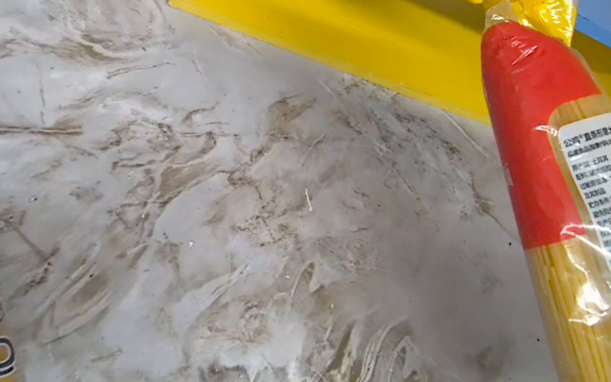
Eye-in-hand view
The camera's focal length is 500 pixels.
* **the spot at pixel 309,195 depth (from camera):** 41 cm.
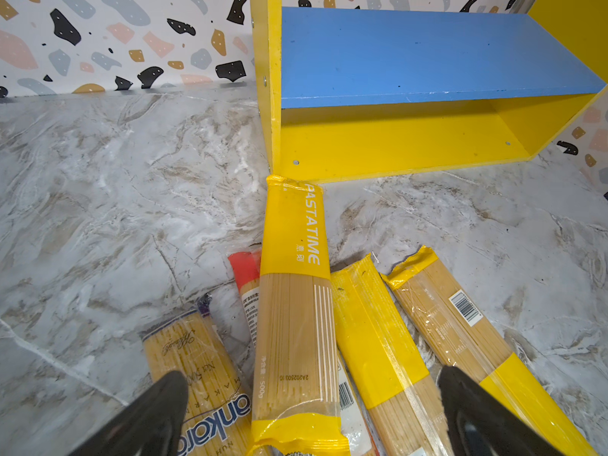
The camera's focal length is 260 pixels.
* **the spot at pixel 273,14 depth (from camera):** 23 cm.
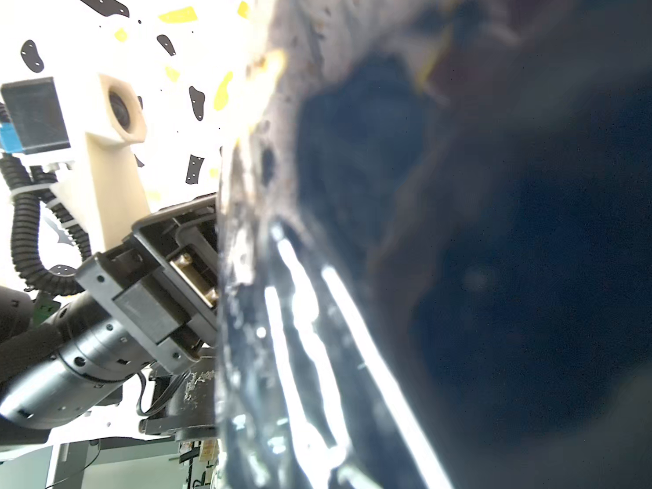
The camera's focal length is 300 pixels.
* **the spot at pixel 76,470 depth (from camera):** 77 cm.
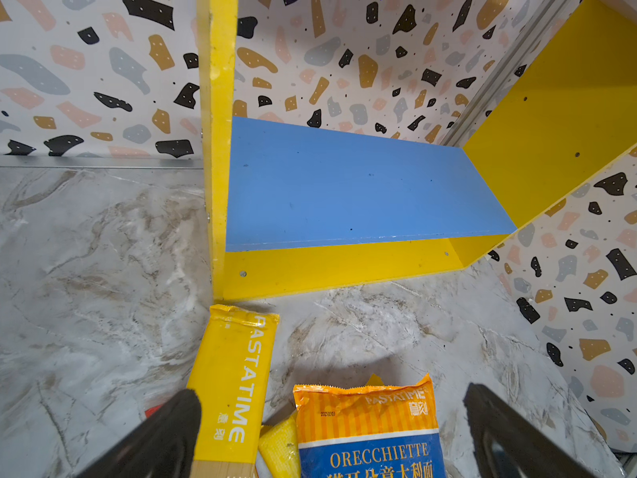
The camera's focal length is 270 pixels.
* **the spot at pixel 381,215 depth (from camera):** 37 cm.
